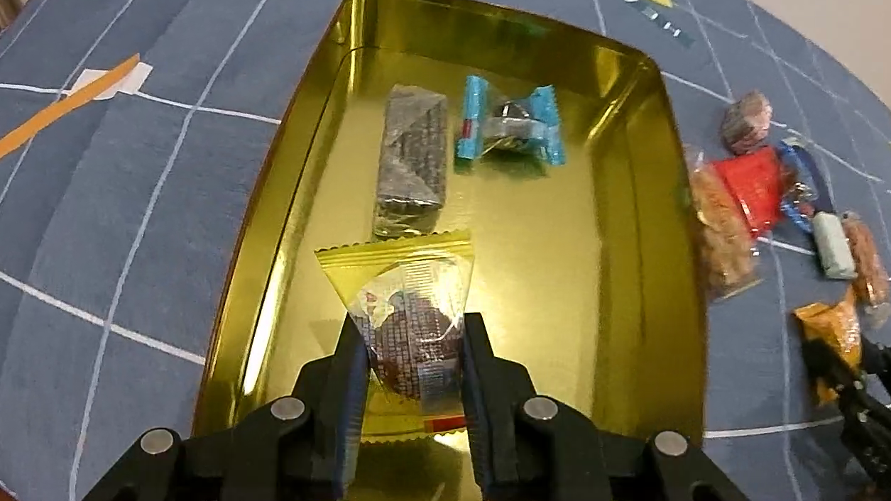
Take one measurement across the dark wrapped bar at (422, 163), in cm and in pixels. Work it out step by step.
Real span ≈ 2.7 cm
Edges: (379, 160), (446, 165)
Apparent span = √((446 - 379)² + (165 - 160)²) = 67 px
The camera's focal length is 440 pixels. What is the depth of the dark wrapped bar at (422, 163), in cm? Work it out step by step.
Distance = focal length · real span / apparent span = 440 · 2.7 / 67 = 17.7 cm
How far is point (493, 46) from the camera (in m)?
0.232
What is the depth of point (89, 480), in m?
0.126
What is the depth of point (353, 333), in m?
0.106
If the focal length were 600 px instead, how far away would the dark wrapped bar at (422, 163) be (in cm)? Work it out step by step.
Distance = focal length · real span / apparent span = 600 · 2.7 / 67 = 24.2 cm
